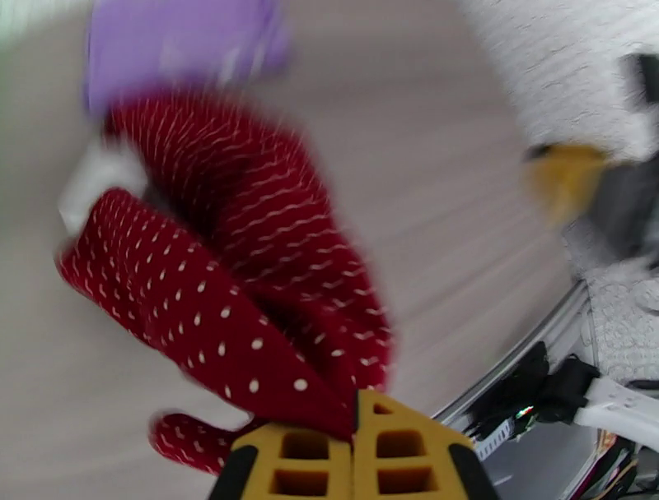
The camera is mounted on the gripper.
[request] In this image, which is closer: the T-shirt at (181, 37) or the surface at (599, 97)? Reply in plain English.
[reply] The nearer one is the T-shirt at (181, 37).
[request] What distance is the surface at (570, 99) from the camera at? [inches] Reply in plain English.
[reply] About 19.5 inches.
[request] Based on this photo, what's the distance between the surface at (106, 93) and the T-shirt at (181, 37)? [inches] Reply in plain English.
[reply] Estimated: 4.1 inches.
